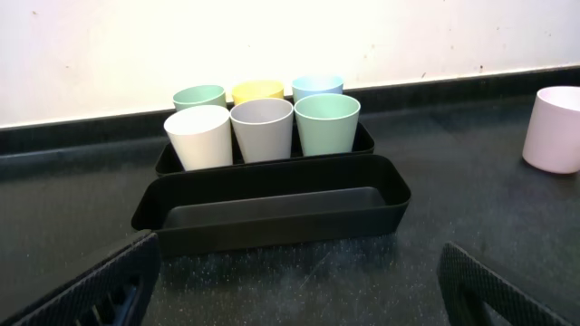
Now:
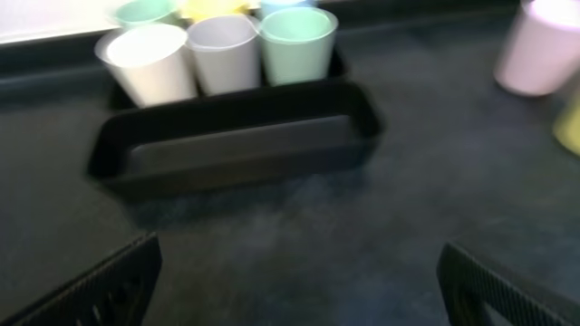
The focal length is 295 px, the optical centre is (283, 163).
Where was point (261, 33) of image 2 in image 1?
[294, 112]
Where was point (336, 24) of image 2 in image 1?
[360, 106]
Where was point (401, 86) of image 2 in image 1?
[424, 162]
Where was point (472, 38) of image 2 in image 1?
[491, 122]
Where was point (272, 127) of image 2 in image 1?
[301, 194]
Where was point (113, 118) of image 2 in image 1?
[160, 179]
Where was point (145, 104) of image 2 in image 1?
[189, 168]
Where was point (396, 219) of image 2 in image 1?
[429, 289]
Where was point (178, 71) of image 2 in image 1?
[221, 142]
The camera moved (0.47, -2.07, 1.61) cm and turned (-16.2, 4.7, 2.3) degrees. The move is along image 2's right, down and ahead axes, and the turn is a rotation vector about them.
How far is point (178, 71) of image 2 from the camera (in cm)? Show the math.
In image 1: (221, 142)
Lens distortion: small
Corrected for the turn = (221, 142) rotated by (16.2, -4.7, -2.3) degrees = (188, 56)
Parallax in y = 56 - 71 = -15 px
Pixels from centre = 56 - 163 = -107 px
Depth = (focal length * move down - pixels from centre * move ahead) / parallax = (295 * (-2.07) - (-107) * 1.61) / (-15) = (-610.65 - (-172.27)) / (-15) = -438.38 / (-15) = 29.2 cm
